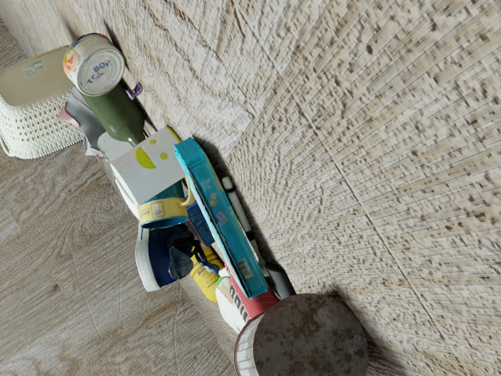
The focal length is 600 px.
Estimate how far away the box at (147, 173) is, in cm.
111.8
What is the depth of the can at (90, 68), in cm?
91.5
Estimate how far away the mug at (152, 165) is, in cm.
93.5
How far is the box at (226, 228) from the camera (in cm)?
82.7
